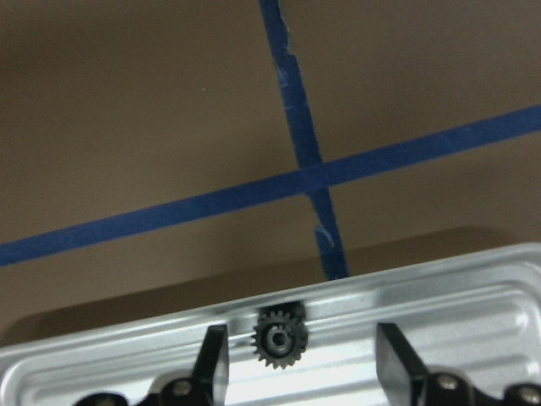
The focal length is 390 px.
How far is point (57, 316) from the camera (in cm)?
17.3
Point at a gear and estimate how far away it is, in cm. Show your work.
Location: (281, 336)
Edges: (265, 364), (291, 316)
Size in pixels = sqrt((291 - 265)^2 + (364 - 316)^2) = 55 px
Real size ≈ 2.0 cm
Distance from the camera = focal length * real size / size in pixels = 390 * 2.0 / 55 = 14.2 cm
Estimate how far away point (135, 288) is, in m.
0.170
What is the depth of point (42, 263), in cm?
17.5
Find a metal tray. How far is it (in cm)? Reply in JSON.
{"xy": [467, 310], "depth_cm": 15.5}
